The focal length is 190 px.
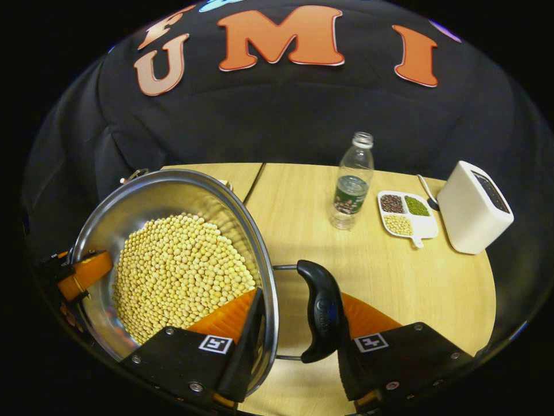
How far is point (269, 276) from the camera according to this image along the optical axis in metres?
0.104

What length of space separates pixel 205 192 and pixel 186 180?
0.026 metres

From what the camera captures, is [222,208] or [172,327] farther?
[222,208]

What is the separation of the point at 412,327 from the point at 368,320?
0.028 meters

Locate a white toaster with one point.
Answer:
[474,208]

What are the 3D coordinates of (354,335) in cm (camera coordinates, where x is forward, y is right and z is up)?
(6.6, 3.7, -7.2)

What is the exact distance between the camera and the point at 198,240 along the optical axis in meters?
0.192

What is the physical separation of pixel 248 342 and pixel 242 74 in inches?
20.49

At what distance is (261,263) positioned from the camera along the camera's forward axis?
0.111m

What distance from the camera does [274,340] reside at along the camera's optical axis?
0.265ft

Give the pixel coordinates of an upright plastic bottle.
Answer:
(350, 182)

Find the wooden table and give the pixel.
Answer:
[382, 277]

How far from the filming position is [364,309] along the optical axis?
9.1cm

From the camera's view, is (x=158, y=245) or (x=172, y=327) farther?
(x=158, y=245)

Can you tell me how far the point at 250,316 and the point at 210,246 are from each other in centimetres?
11.3

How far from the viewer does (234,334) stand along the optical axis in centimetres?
7.3

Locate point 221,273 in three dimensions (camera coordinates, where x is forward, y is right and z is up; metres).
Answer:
(0.166, -0.056, -0.071)

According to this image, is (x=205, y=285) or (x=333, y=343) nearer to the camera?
(x=333, y=343)

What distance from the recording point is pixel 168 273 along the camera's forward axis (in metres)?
0.166

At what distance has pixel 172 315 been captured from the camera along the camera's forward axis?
13.6cm
